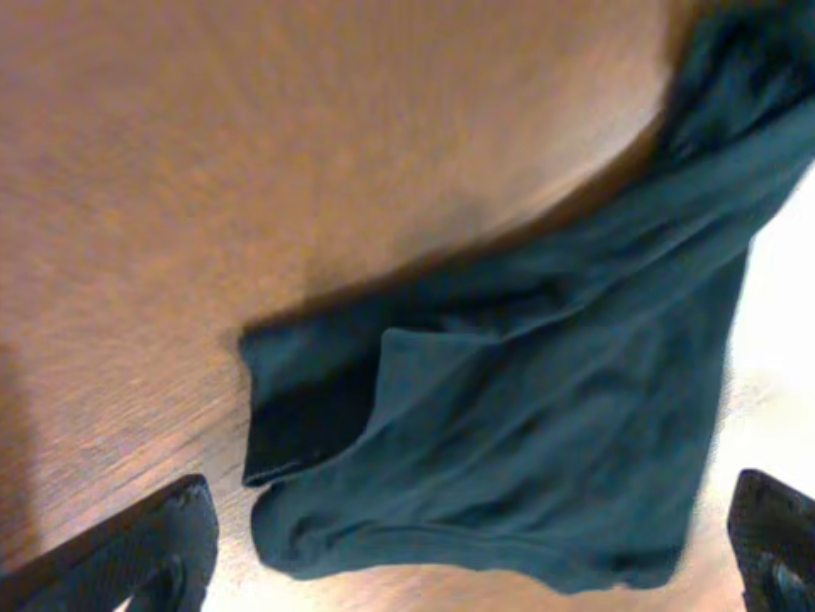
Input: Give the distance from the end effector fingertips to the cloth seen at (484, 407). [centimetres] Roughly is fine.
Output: 17 cm
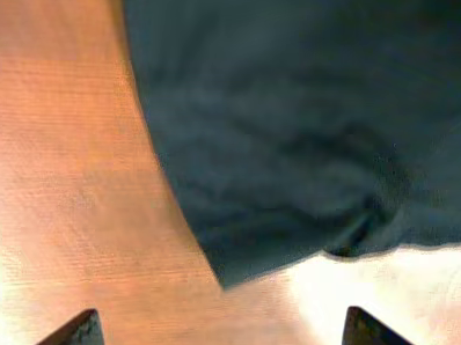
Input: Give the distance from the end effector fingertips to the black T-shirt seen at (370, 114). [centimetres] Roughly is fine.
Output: 15 cm
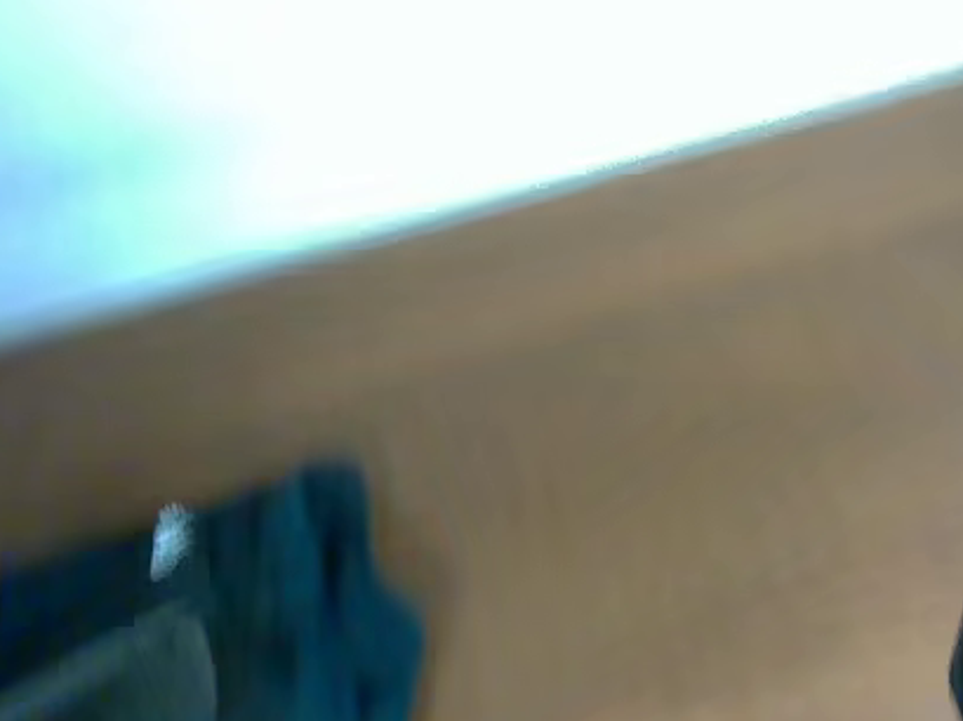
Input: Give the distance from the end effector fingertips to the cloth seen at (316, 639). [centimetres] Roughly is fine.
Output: 38 cm
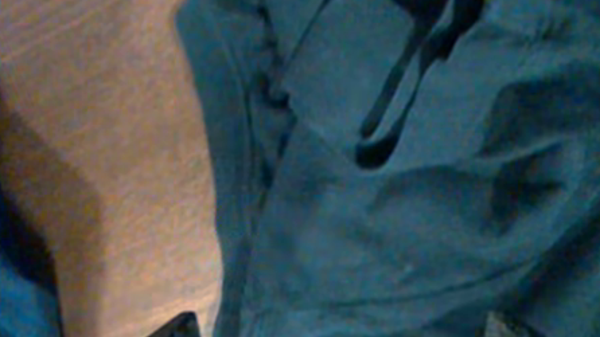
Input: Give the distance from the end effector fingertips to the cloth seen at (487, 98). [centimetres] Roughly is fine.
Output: 9 cm
